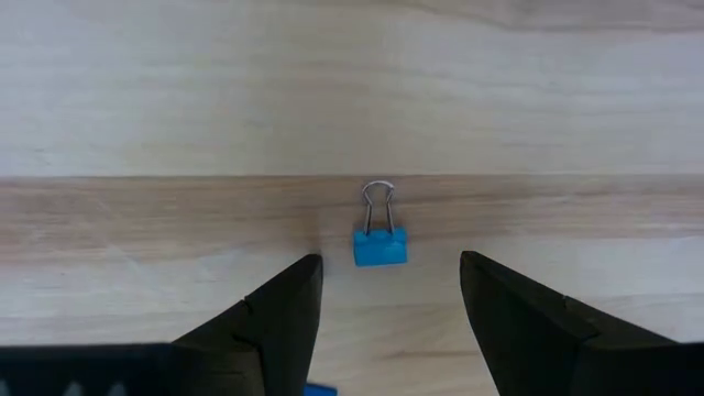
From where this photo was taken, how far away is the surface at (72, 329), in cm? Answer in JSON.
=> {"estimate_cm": 10.7}
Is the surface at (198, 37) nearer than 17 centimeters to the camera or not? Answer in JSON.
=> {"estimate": true}
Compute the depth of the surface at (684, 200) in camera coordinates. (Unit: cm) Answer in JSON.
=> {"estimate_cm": 10.4}
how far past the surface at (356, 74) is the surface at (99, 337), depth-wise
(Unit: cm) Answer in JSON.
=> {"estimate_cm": 2.7}
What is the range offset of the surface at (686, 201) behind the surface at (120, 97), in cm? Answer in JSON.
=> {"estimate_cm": 2.4}
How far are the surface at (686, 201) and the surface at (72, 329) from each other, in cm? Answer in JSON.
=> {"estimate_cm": 18.8}
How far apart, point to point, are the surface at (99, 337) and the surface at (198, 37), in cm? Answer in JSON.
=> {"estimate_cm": 9.6}
